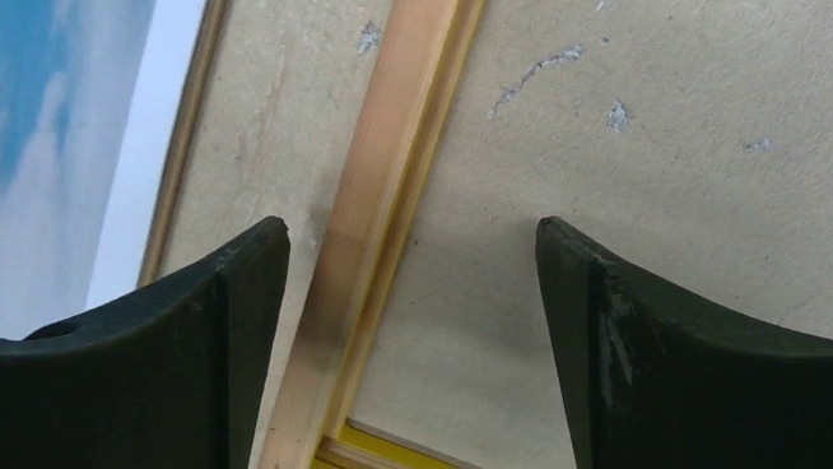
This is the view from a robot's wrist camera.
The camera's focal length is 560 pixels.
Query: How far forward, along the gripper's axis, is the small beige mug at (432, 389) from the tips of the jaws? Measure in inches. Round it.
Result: not in frame
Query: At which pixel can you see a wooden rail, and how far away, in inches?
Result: (415, 88), 6 inches
